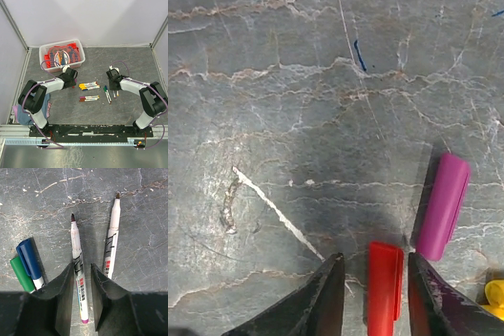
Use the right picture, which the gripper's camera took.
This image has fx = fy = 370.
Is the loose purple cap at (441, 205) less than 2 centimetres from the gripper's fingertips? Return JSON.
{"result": false}
